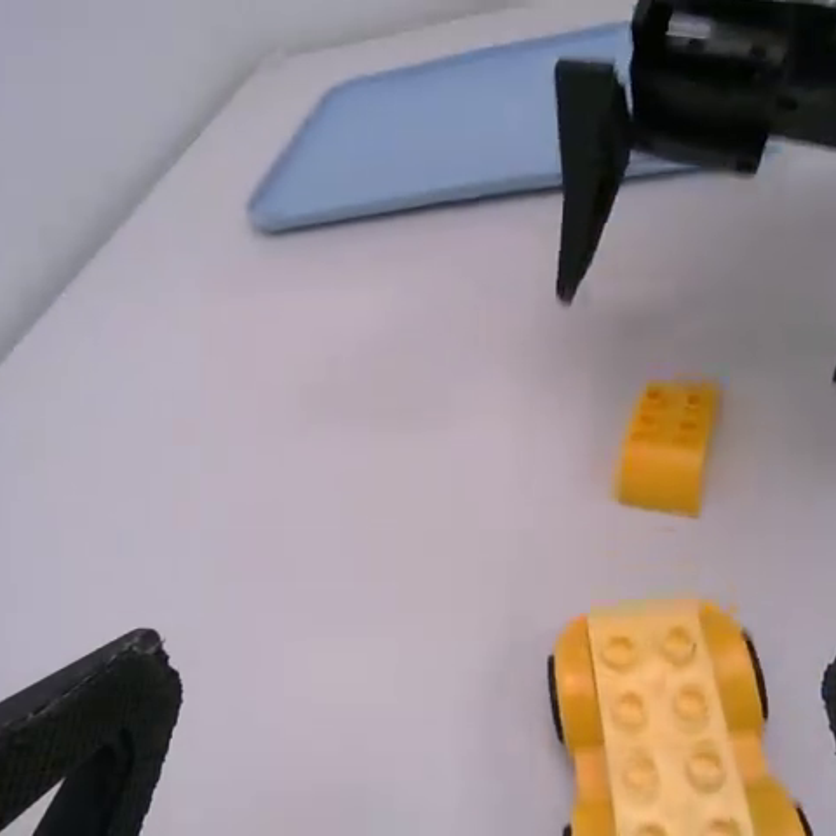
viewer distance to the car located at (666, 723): 0.176 metres
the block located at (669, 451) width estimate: 0.032 metres
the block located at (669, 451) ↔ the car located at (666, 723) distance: 0.110 metres
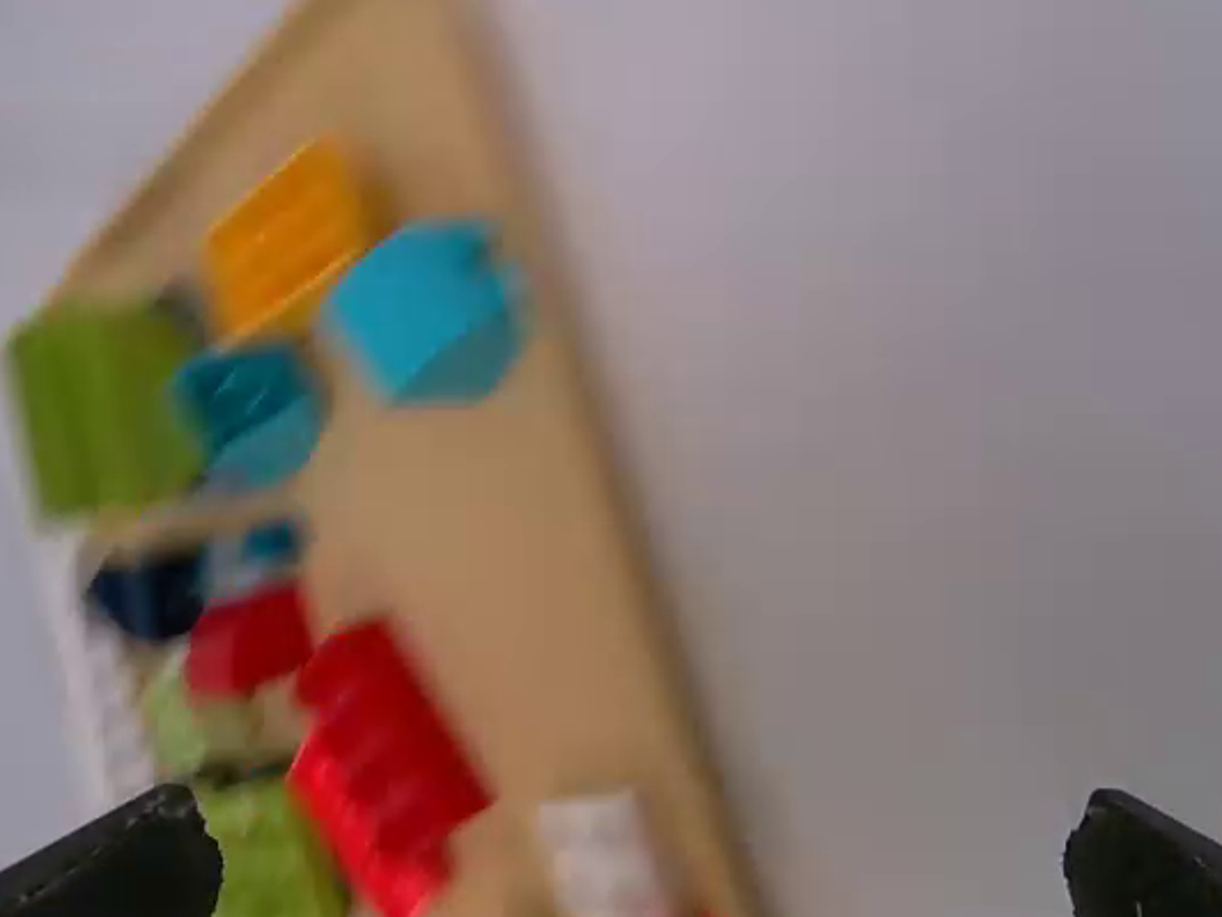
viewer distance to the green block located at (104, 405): 0.254 metres
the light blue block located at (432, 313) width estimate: 0.043 metres
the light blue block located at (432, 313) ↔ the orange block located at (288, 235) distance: 0.058 metres
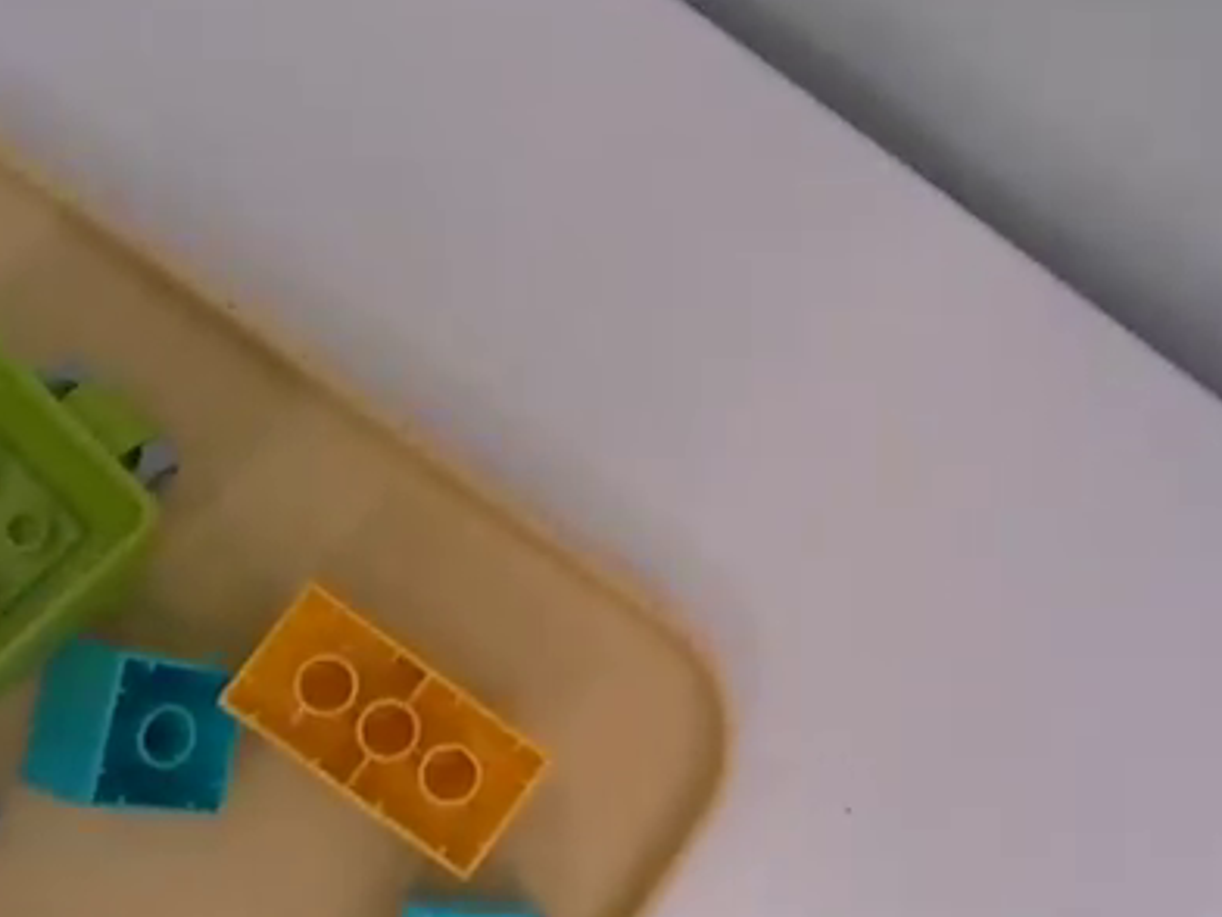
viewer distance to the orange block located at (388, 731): 0.262 metres
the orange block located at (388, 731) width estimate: 0.033 metres
